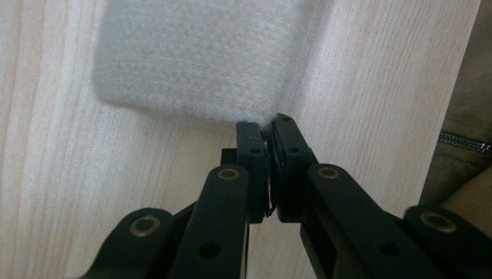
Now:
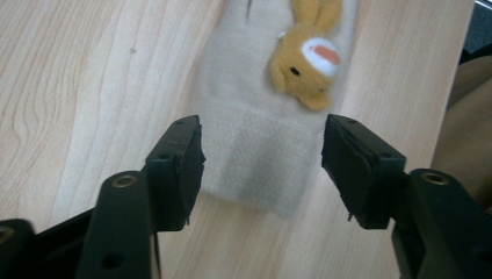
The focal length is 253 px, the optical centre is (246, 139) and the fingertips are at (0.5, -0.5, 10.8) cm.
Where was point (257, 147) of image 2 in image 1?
[205, 25]
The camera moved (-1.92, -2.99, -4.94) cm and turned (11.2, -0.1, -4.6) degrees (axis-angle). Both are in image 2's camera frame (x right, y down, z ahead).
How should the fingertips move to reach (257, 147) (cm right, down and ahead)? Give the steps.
In image 1: (205, 25)
Lens distortion: small
Corrected for the turn = (205, 25) rotated by (-11.2, 0.1, 4.6) degrees = (215, 78)
Disparity in y = 78 - 147 = -69 px
Pixels from centre = 78 - 139 = -61 px
Depth = (focal length × move down - pixels from centre × move ahead) / disparity = (253 × (-2.99) - (-61) × (-4.94)) / (-69) = (-756.47 - 301.34) / (-69) = -1057.81 / (-69) = 15.3 cm
Right of the camera = (x - centre x) × depth / focal length = (257 - 246) × 15.3 / 253 = 0.7 cm
Down from the camera = (y - centre y) × depth / focal length = (147 - 139) × 15.3 / 253 = 0.5 cm
Offset = (right, down, depth) - fingertips = (0.7, 0.5, 15.3) - (0.5, -0.5, 10.8) = (0.2, 1.0, 4.5) cm
Between the fingers? no
